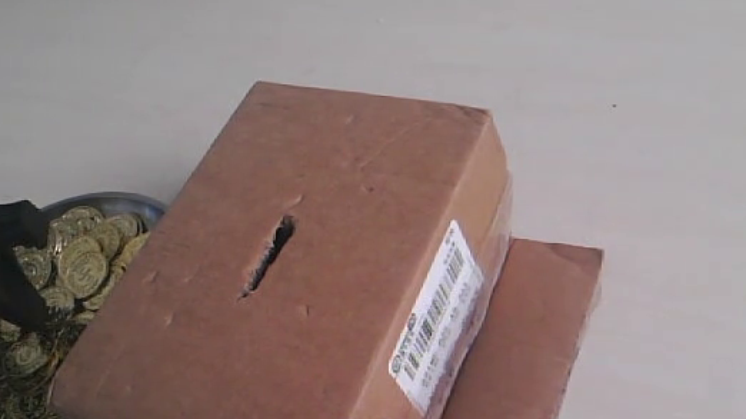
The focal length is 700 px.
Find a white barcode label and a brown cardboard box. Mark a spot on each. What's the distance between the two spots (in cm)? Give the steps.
White barcode label: at (443, 306), depth: about 30.5 cm
Brown cardboard box: at (230, 346), depth: about 28.4 cm
Gap across the image: about 9.0 cm
Depth gap = 30.5 - 28.4 = 2.1 cm
Total distance = sqrt(gap across the image^2 + depth gap^2) = sqrt(9.0^2 + 2.1^2) = 9.2 cm
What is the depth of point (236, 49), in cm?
57.8
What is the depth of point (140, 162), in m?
0.531
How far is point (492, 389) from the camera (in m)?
0.357
